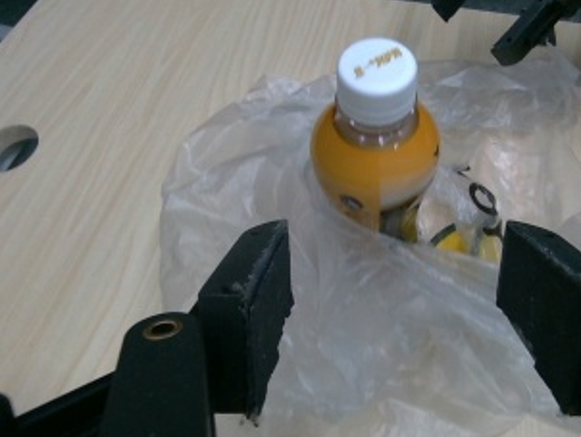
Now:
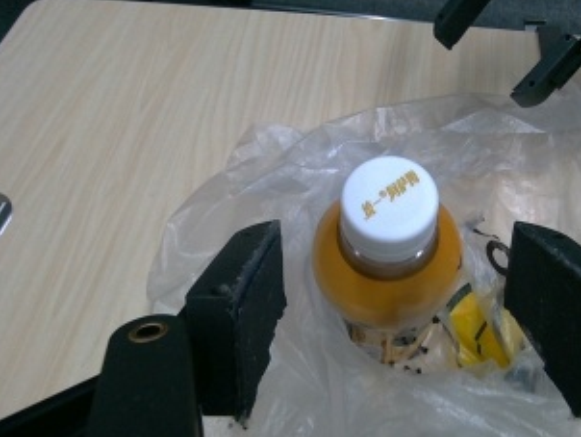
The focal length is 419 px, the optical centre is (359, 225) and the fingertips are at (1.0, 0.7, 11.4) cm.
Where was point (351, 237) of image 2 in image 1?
[344, 103]
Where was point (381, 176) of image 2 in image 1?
[371, 49]
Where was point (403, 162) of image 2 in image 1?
[390, 43]
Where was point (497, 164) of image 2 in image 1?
[484, 121]
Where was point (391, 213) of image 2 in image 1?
[377, 76]
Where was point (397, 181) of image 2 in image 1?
[383, 54]
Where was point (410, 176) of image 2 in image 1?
[395, 51]
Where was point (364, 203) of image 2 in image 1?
[356, 67]
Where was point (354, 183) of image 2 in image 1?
[349, 54]
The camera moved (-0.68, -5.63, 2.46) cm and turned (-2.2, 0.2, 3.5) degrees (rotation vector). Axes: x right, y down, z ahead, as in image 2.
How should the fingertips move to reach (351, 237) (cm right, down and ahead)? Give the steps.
In image 1: (344, 103)
Lens distortion: small
Without the rotation = (344, 103) rotated by (2.2, -0.2, -3.5) degrees = (334, 87)
Parallax in y = 87 − 237 = -150 px
Pixels from centre = 87 − 225 = -138 px
Depth = (focal length × move down − pixels from centre × move ahead) ÷ parallax = (419 × (-5.63) − (-138) × 2.46) ÷ (-150) = (-2358.97 − (-339.48)) ÷ (-150) = -2019.49 ÷ (-150) = 13.5 cm
Right of the camera = (x − centre x) × depth ÷ focal length = (351 − 359) × 13.5 ÷ 419 = -0.3 cm
Down from the camera = (y − centre y) × depth ÷ focal length = (237 − 225) × 13.5 ÷ 419 = 0.4 cm
Offset = (right, down, depth) − fingertips = (-0.3, 0.4, 13.5) − (1.0, 0.7, 11.4) = (-1.3, -0.3, 2.1) cm
If I closed now, would that point be between the fingertips? no
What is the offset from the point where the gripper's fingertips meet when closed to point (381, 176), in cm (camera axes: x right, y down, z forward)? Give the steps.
In image 1: (371, 49)
Lens distortion: small
Without the rotation = (371, 49) rotated by (2.2, -0.2, -3.5) degrees = (358, 29)
Parallax in y = 29 − 176 = -147 px
Pixels from centre = 29 − 225 = -196 px
Depth = (focal length × move down − pixels from centre × move ahead) ÷ parallax = (419 × (-5.63) − (-196) × 2.46) ÷ (-147) = (-2358.97 − (-482.16)) ÷ (-147) = -1876.81 ÷ (-147) = 12.8 cm
Right of the camera = (x − centre x) × depth ÷ focal length = (381 − 359) × 12.8 ÷ 419 = 0.7 cm
Down from the camera = (y − centre y) × depth ÷ focal length = (176 − 225) × 12.8 ÷ 419 = -1.5 cm
Offset = (right, down, depth) − fingertips = (0.7, -1.5, 12.8) − (1.0, 0.7, 11.4) = (-0.3, -2.2, 1.4) cm
If I closed now, would that point be between the fingertips? no
